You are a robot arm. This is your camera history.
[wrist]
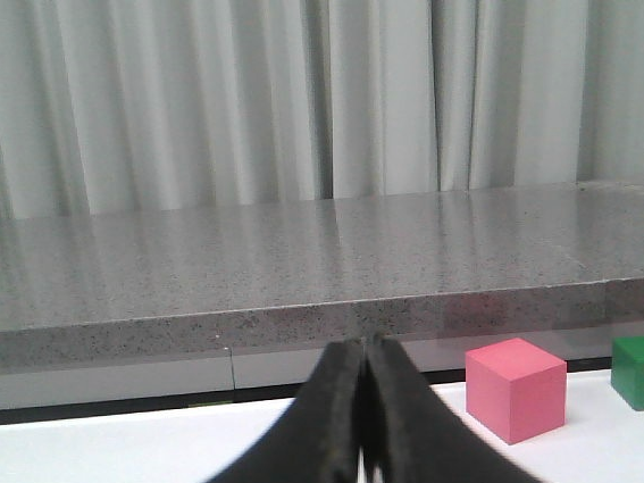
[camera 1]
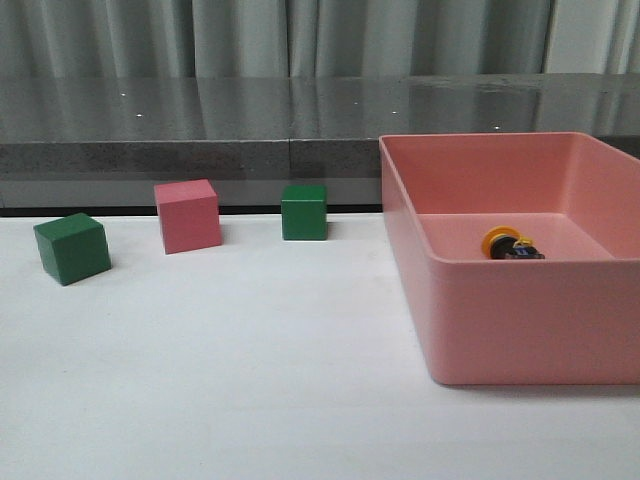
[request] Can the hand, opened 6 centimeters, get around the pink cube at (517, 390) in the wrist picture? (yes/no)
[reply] no
